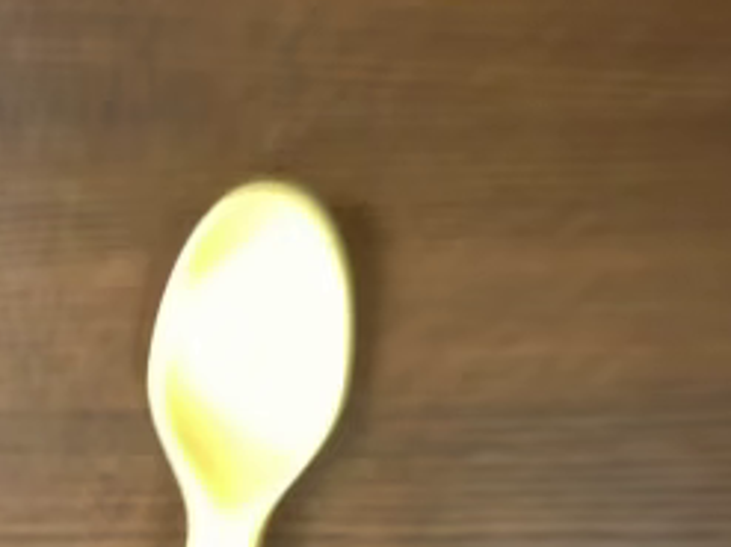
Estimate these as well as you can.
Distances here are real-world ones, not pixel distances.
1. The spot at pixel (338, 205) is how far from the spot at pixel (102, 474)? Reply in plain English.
Roughly 0.065m.
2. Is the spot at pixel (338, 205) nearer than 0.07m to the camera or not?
Nope.
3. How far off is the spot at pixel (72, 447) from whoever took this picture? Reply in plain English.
That's 0.169m.
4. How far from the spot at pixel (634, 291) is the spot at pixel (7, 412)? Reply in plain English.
Roughly 0.116m in a straight line.
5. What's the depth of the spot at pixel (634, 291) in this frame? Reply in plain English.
Depth: 0.180m.
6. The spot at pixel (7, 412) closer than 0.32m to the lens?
Yep.
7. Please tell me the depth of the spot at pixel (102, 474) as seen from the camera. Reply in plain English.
Estimated at 0.170m.
